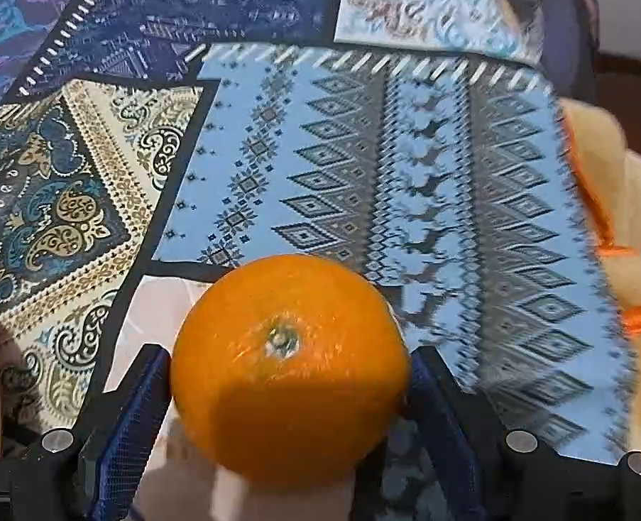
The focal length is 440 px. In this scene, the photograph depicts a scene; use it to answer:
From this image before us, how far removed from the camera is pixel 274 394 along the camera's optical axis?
3.58 inches

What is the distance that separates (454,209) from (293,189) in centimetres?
6.6

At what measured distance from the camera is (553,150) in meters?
0.184

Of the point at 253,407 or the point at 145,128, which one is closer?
the point at 253,407

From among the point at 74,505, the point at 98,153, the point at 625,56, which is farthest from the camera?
the point at 625,56

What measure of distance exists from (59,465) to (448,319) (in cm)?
11.3

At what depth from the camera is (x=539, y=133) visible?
18.6 cm

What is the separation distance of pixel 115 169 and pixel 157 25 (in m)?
0.105

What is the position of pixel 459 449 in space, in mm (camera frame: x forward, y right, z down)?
(76, 27, 36)

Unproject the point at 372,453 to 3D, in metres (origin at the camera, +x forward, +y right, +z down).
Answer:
(0.112, 0.015, 0.053)

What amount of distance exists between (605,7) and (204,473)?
1.548 metres

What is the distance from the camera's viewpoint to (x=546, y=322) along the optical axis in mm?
129

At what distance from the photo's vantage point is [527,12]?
1.283ft

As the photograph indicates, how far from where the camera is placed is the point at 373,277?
0.481 ft

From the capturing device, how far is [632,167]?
8.26 inches

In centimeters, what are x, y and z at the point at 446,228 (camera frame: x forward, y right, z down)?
(16.4, 4.8, -1.2)

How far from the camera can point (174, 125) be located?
0.620 ft

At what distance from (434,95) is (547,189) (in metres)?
0.070

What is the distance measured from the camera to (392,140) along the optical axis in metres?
0.189

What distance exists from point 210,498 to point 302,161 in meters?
0.135

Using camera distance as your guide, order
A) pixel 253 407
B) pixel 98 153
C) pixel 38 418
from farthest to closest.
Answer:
pixel 98 153
pixel 38 418
pixel 253 407

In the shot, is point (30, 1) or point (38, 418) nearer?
point (38, 418)

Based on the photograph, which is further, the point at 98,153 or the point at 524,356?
the point at 98,153
